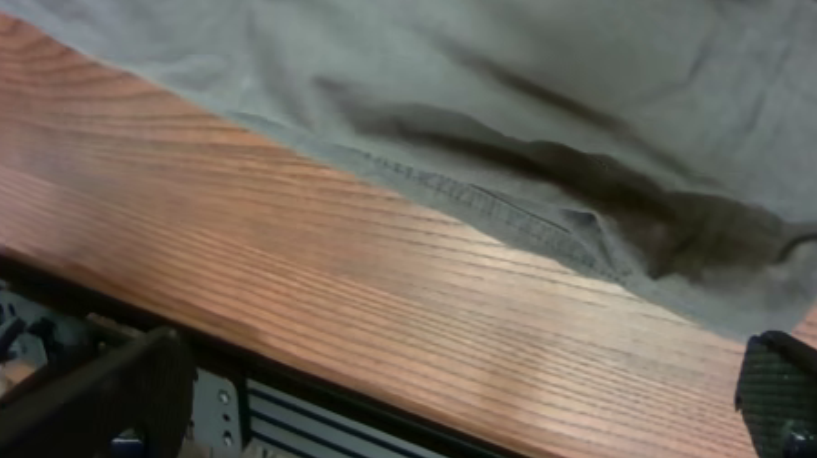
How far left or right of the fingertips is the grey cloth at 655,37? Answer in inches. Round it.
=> Around 3 in to the right.
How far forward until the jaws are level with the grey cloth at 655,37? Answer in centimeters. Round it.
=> 15 cm ahead.
